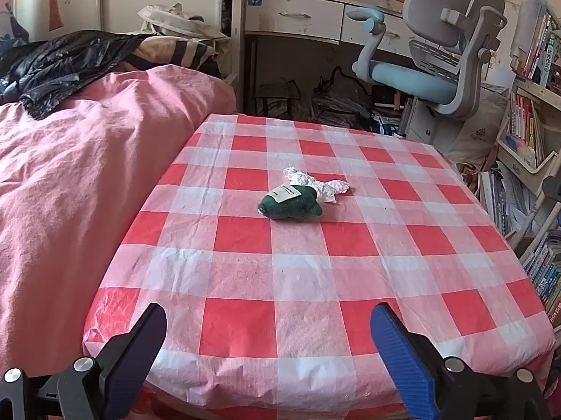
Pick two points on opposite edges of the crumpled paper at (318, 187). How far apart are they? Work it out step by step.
Actual span ≈ 7.4 cm
Edge pixels: (287, 179), (342, 194)
Span in the image = √((342 - 287)² + (194 - 179)²) = 57 px
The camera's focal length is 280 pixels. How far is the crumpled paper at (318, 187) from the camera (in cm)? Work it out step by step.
Distance from the camera = focal length · actual span / span in the image = 280 · 7.4 / 57 = 36.4 cm
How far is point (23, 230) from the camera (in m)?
0.199
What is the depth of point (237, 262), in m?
0.260
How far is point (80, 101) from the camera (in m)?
0.450
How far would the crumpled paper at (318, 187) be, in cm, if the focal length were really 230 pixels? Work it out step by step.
Distance from the camera = focal length · actual span / span in the image = 230 · 7.4 / 57 = 29.9 cm
